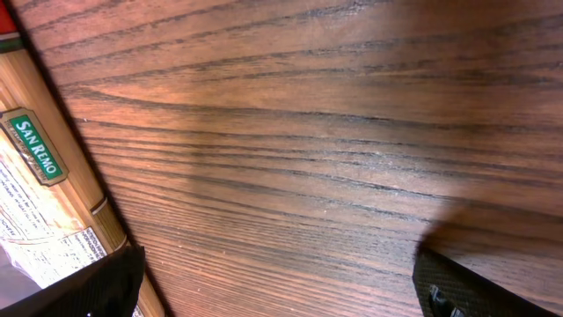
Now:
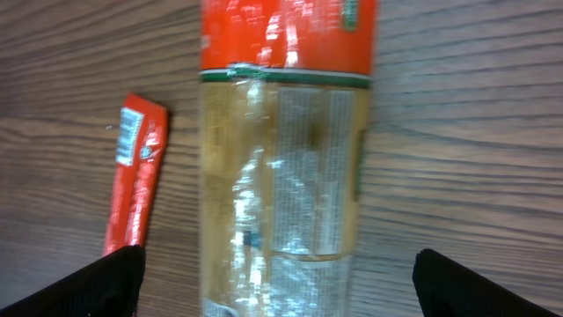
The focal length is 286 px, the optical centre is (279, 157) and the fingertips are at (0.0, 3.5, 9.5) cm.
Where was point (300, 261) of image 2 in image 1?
[20, 244]
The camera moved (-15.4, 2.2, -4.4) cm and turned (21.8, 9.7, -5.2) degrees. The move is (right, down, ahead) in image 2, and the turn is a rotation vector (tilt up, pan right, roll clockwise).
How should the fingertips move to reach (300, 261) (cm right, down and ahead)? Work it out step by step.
Match in image 1: (20, 244)
Lens distortion: small
Without the rotation = (20, 244) rotated by (-21.8, -9.7, 5.2) degrees = (-188, 386)
Shift in x = -188 - 300 = -488 px
Pixels from centre = -188 - 279 = -467 px
Depth = (focal length · move right - pixels from centre · move ahead) / shift = (286 · (-15.4) - (-467) · (-4.4)) / (-488) = (-4404.4 - 2054.8) / (-488) = -6459.2 / (-488) = 13.2 cm
Right of the camera = (x - centre x) · depth / focal length = (300 - 279) · 13.2 / 286 = 1.0 cm
Down from the camera = (y - centre y) · depth / focal length = (261 - 157) · 13.2 / 286 = 4.8 cm
From the fingertips = (right, down, depth) - fingertips = (1.0, 4.8, 13.2) - (0.0, 3.5, 9.5) = (1.0, 1.3, 3.7) cm
Between the fingers? no
